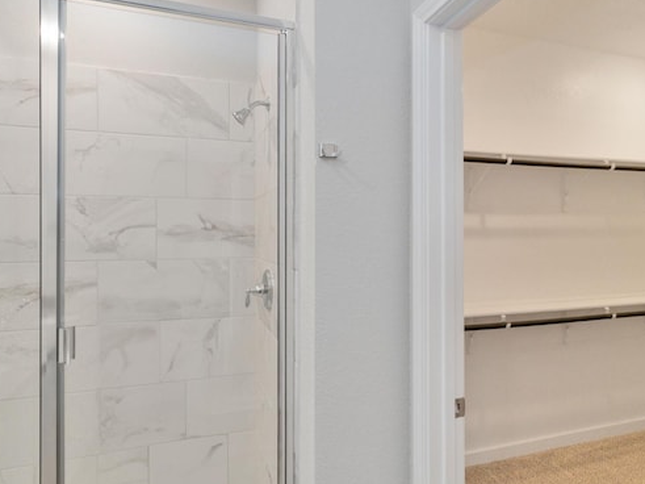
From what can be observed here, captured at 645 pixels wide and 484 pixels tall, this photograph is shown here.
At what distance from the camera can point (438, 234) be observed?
1177 mm

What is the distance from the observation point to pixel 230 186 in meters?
1.49

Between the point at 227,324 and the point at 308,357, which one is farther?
the point at 227,324

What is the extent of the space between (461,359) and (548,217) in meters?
1.77

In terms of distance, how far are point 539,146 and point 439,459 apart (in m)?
2.05

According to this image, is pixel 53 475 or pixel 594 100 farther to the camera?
pixel 594 100

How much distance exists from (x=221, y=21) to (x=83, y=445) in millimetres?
1376

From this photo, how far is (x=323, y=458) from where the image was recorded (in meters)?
1.17

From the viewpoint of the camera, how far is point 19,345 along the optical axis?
4.79 ft

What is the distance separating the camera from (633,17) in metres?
2.34

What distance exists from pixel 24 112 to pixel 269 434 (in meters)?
1.28

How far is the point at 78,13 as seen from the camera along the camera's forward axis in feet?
4.08

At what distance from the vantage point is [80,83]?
4.34ft

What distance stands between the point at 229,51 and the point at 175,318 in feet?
2.89

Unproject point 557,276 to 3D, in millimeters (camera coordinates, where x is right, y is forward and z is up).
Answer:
(1377, 2646, -206)

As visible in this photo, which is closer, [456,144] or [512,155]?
[456,144]

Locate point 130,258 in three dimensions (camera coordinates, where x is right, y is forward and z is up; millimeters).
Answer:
(-607, 1409, -53)

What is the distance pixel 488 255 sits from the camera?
2478 millimetres

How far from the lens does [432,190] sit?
1.18 m

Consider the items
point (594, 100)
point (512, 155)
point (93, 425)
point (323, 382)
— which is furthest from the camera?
point (594, 100)

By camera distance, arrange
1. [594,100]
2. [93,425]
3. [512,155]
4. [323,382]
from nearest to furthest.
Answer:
[323,382] → [93,425] → [512,155] → [594,100]

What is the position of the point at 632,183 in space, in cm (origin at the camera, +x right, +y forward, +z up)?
(195, 286, 37)

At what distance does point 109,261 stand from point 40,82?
55 cm
